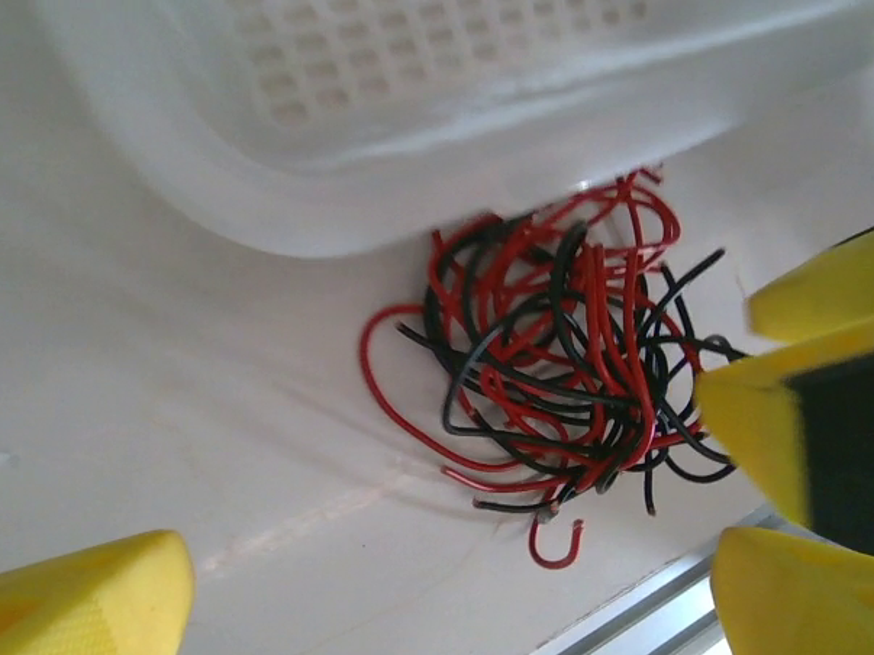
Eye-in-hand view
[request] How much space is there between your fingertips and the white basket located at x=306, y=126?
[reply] 6.2 in.
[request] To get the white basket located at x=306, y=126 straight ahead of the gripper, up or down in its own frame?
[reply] Up.
